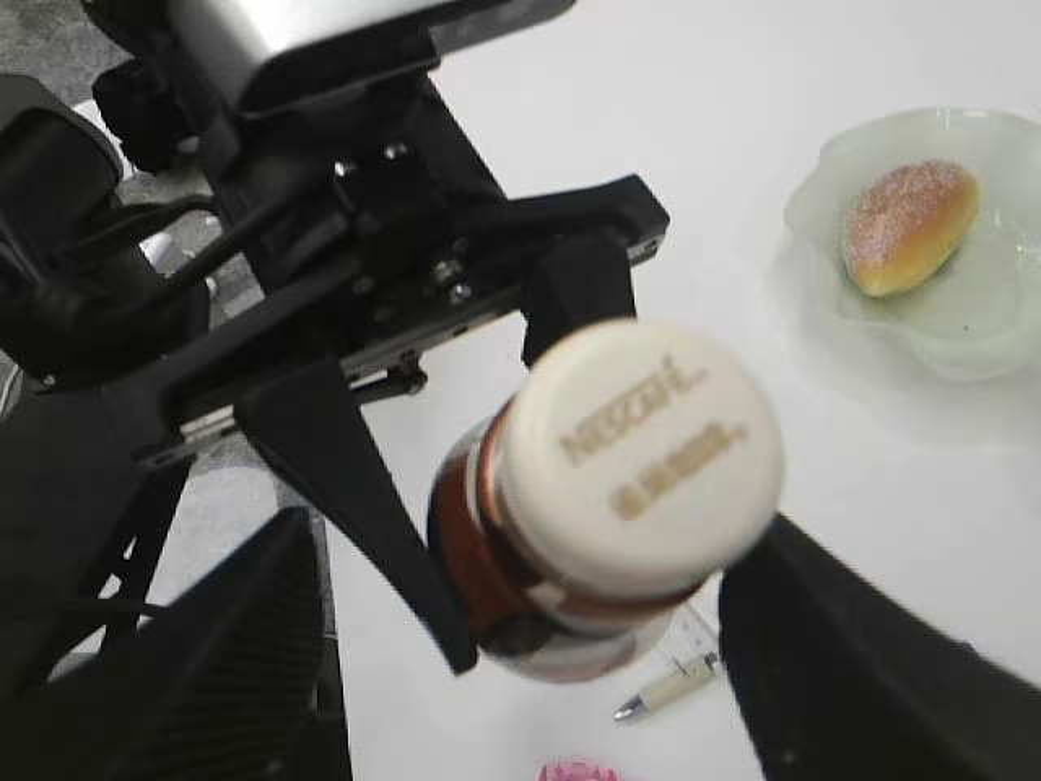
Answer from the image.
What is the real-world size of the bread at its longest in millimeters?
105 millimeters

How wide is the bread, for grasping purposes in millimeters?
69 millimeters

